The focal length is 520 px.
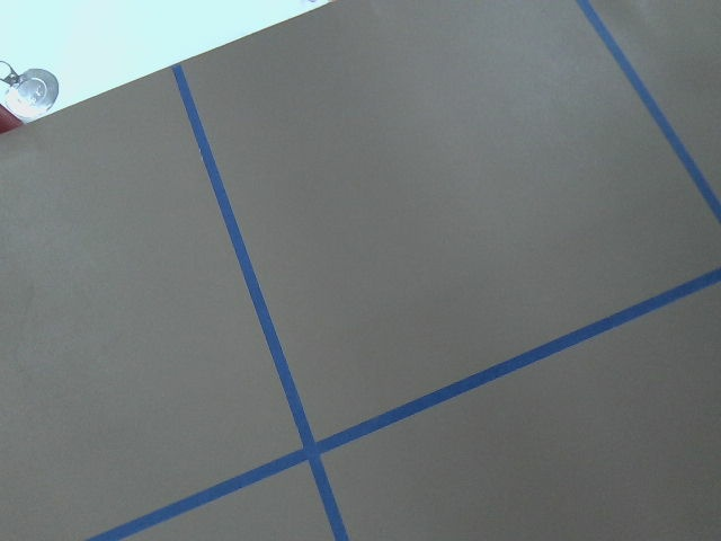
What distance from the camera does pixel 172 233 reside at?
48.3cm

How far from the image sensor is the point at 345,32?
52.9 cm

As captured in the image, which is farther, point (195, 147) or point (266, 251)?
point (195, 147)

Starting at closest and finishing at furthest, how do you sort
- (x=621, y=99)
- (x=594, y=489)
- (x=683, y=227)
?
(x=594, y=489) < (x=683, y=227) < (x=621, y=99)

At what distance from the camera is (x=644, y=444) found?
0.411 m

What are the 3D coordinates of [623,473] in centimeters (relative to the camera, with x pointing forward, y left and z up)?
(40.7, -20.5, -15.7)

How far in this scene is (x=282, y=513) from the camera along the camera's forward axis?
0.415m

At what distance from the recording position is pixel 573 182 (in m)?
0.473

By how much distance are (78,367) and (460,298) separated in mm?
337

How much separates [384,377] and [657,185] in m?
0.297

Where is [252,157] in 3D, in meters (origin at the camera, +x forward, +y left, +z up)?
(0.499, 0.103, 0.110)

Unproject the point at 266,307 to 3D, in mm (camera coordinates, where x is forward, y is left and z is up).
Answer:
(460, 83, -30)

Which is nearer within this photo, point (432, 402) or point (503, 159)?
point (432, 402)

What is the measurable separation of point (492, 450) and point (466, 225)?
0.191 metres

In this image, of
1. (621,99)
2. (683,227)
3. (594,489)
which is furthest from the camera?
(621,99)

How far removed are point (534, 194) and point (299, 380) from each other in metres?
0.266

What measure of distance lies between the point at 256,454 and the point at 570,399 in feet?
0.851

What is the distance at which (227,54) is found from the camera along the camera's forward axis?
1.744ft

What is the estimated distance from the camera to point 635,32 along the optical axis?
1.669 feet

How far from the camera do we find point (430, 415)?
42.7 centimetres

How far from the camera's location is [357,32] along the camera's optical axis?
1.734ft

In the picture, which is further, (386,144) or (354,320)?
(386,144)

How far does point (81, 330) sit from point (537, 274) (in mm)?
404
